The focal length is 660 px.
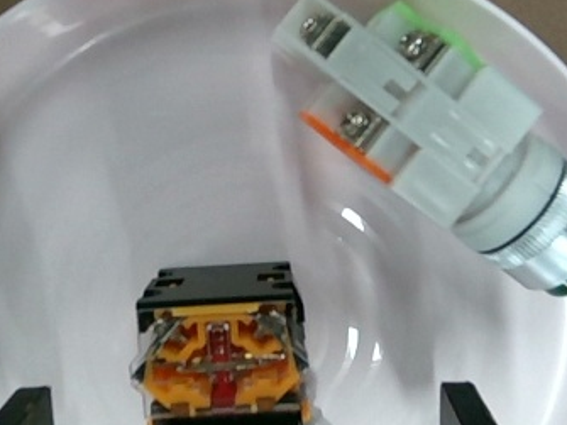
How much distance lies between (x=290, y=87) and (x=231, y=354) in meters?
0.060

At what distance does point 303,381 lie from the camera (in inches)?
5.41

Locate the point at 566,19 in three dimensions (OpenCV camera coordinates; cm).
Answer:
(6.8, -4.6, 15.3)

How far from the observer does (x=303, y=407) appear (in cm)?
13.6

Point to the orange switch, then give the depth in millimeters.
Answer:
[224,385], 134 millimeters

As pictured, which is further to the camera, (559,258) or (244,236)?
(244,236)

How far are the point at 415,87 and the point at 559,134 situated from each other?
0.043 meters

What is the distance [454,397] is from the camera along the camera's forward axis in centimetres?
14.2

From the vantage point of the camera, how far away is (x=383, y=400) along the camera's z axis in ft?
0.547

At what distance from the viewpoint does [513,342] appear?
0.164 metres

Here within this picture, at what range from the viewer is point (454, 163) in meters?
0.121

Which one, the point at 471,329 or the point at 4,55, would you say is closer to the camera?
the point at 4,55

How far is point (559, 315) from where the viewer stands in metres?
0.162

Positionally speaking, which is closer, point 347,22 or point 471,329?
point 347,22

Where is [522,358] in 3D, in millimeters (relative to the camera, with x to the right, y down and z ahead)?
(59, 36, 165)

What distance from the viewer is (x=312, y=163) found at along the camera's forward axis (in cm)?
15.6

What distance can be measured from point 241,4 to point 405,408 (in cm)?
10.6

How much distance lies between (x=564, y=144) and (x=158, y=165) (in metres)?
0.092

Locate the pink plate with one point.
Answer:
(49,207)
